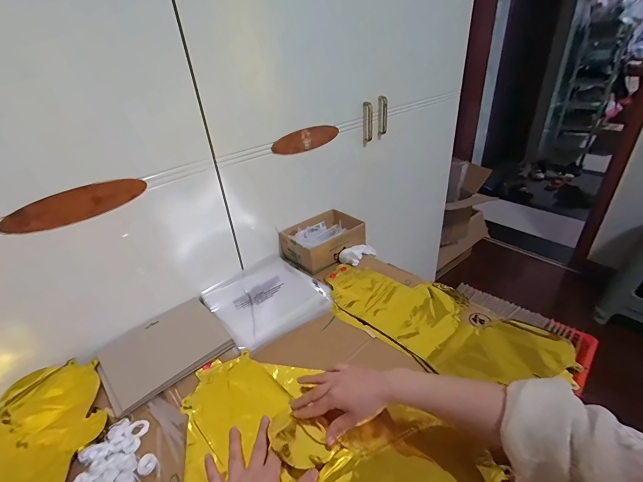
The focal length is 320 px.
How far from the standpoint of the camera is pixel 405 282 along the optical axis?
2.269 ft

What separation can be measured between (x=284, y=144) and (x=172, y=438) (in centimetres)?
58.2

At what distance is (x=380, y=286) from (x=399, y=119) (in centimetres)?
80.9

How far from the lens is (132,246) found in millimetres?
609

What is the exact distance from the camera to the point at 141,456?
418 millimetres

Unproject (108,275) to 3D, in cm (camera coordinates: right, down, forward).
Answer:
(-39.3, 6.4, 58.3)

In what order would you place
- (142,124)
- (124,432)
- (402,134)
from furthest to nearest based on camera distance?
(402,134) > (142,124) > (124,432)

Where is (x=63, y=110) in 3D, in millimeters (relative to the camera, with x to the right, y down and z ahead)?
(-466, -234, 569)

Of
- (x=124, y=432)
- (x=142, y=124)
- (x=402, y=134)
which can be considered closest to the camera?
(x=124, y=432)

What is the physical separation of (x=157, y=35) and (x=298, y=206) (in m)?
0.938

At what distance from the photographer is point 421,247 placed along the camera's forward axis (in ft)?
4.962

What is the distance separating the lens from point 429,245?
1.492 m

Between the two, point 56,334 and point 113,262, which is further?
point 113,262

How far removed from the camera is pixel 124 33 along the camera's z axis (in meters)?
0.583

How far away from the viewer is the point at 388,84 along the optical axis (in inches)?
44.77

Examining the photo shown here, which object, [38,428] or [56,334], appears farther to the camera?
[56,334]

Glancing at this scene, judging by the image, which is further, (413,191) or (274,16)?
(413,191)

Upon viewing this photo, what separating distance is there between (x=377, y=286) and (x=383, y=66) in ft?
2.696

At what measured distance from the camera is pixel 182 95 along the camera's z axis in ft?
2.072

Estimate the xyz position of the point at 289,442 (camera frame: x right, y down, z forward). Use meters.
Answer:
(-0.043, 0.271, 0.425)

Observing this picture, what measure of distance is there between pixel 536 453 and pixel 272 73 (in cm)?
102.1

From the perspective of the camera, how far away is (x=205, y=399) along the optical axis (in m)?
0.485

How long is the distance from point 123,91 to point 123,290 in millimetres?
381
